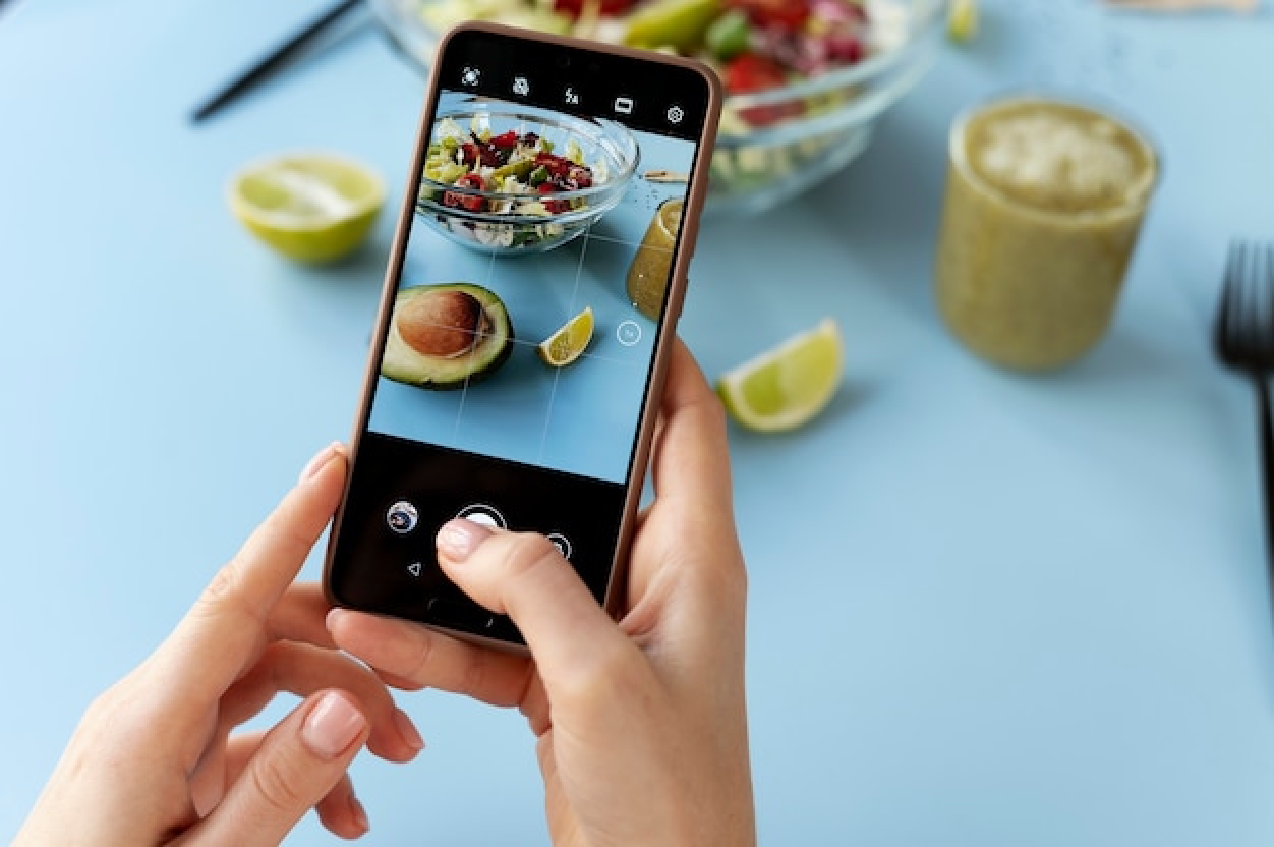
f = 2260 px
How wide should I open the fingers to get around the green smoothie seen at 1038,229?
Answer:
about 6.3 centimeters
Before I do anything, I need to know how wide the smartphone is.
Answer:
about 7.5 centimeters
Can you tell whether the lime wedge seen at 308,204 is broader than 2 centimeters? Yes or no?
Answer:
yes
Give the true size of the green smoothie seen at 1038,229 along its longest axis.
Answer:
about 8.8 centimeters
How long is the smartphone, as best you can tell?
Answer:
about 15.5 centimeters
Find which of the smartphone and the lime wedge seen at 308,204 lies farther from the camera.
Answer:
the lime wedge
